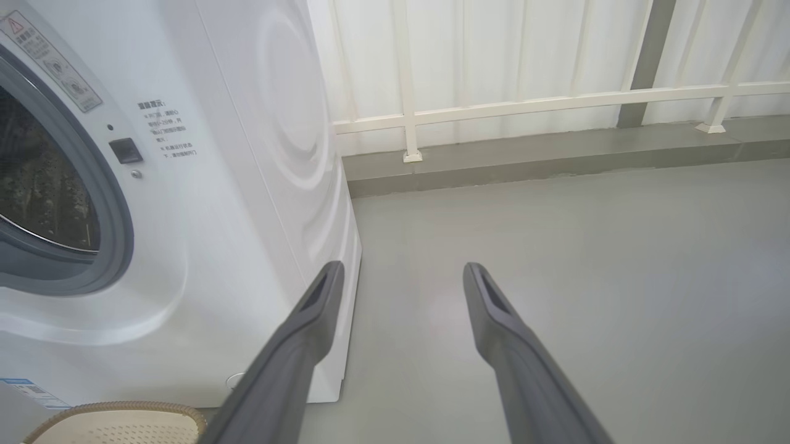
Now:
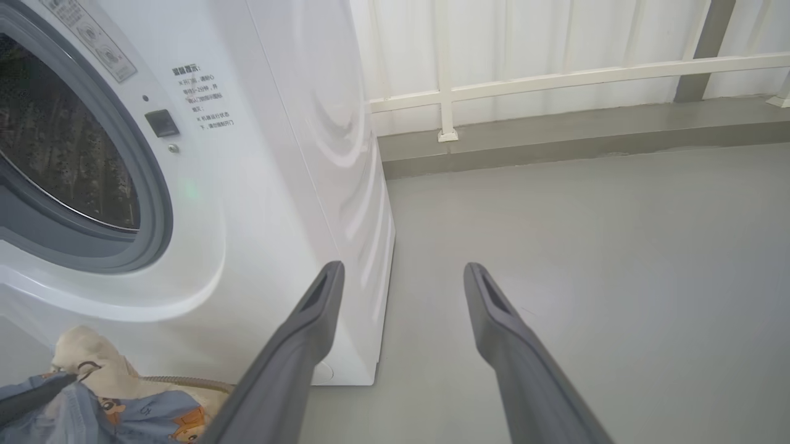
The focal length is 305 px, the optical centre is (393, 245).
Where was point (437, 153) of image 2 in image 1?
[402, 173]
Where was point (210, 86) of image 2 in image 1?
[174, 120]
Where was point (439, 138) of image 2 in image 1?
[404, 159]
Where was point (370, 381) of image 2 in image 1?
[334, 398]
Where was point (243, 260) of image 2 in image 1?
[205, 281]
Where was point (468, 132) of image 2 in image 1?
[431, 153]
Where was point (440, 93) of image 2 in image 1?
[404, 117]
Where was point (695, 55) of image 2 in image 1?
[632, 87]
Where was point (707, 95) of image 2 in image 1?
[645, 121]
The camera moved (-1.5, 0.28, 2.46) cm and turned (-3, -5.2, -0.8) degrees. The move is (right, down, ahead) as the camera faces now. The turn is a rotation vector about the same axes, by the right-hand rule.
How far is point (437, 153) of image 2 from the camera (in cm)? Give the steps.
Same point in image 1: (402, 173)
Lens distortion: small
Without the rotation = (402, 173) rotated by (3, 5.2, 0.8) degrees = (431, 156)
Disparity in x = 431 − 437 = -6 px, too small to triangulate
Depth ≈ 106.7 cm
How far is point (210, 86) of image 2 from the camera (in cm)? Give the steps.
Same point in image 1: (174, 120)
Lens distortion: small
Without the rotation = (174, 120) rotated by (3, 5.2, 0.8) degrees = (211, 106)
Disparity in y = 106 − 86 = 20 px
Pixels from centre = 106 − 245 = -139 px
Depth = (focal length × move down − pixels from centre × move ahead) / disparity = (305 × 0.28 − (-139) × 2.46) / 20 = (85.4 − (-341.94)) / 20 = 427.34 / 20 = 21.4 cm
